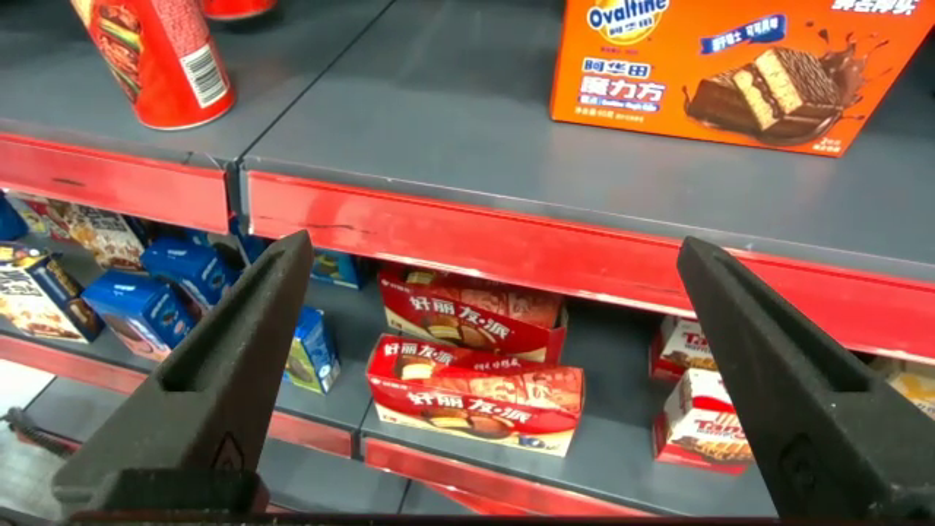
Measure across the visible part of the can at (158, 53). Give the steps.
Actual span ≈ 6.9 cm
Edges: (111, 72), (209, 33)
Span in the image = sqrt((209 - 111)^2 + (72 - 33)^2) = 105 px
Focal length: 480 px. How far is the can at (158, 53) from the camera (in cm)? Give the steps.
Distance from the camera = focal length * actual span / span in the image = 480 * 6.9 / 105 = 31.5 cm
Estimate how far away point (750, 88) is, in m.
0.272
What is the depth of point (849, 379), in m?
0.078
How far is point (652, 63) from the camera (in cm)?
27.8
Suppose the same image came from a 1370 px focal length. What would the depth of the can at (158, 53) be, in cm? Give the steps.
Distance from the camera = focal length * actual span / span in the image = 1370 * 6.9 / 105 = 90.0 cm
